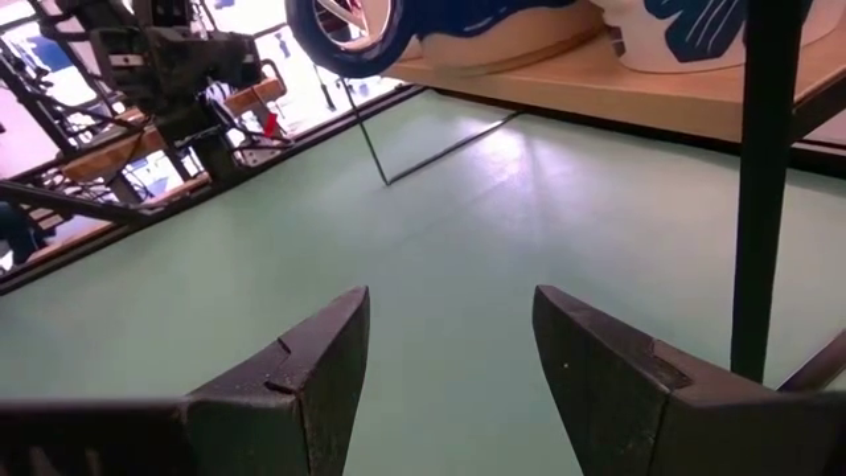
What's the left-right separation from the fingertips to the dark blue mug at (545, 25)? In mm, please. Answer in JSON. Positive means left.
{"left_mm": -43}

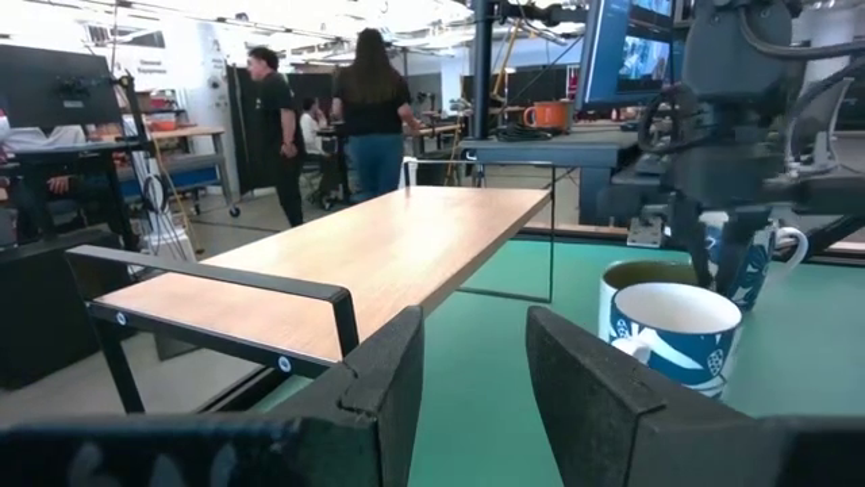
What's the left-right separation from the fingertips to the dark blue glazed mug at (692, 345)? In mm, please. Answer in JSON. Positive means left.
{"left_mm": -151}

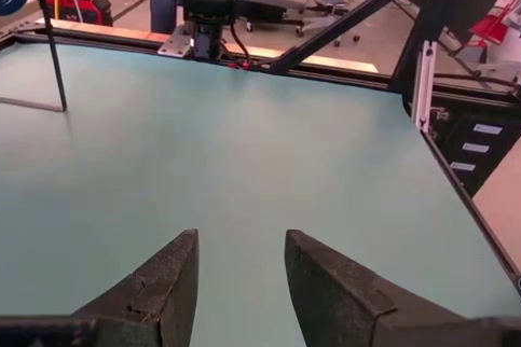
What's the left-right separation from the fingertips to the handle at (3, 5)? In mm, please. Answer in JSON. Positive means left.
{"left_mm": 170}

